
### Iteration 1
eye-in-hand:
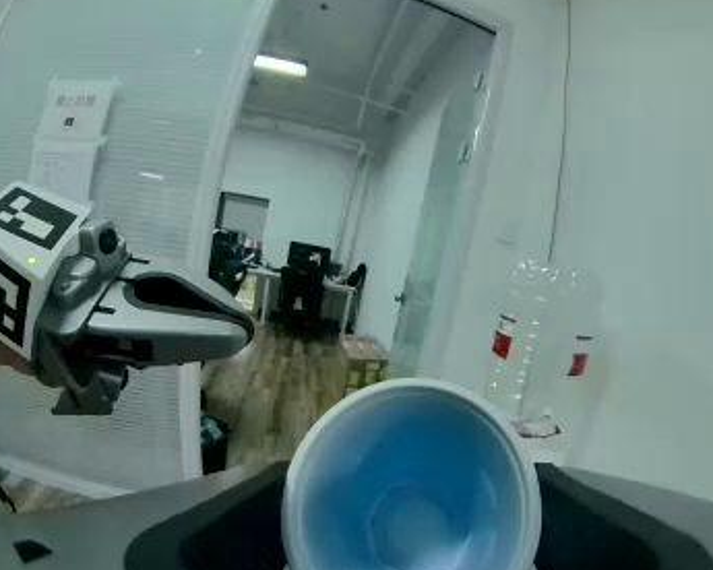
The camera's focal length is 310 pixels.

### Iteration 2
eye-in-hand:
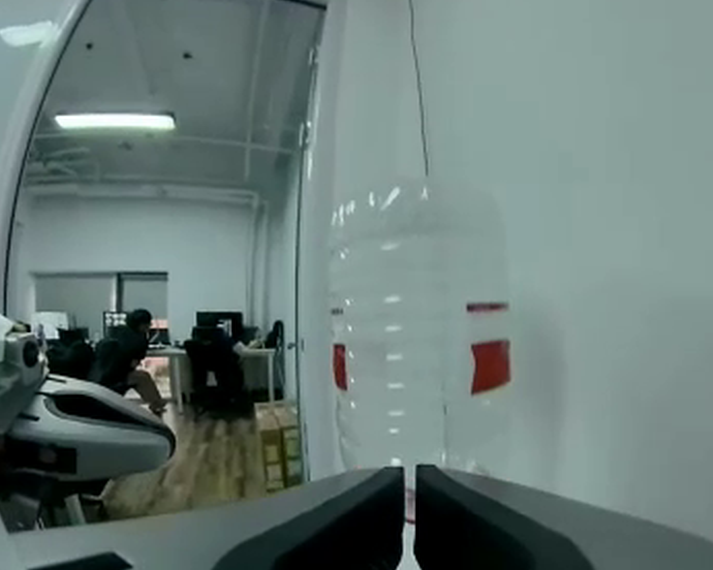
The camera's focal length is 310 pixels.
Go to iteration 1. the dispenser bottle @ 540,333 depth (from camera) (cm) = 62.2
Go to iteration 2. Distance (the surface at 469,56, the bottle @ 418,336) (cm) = 73.8
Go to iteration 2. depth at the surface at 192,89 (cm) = 295.3
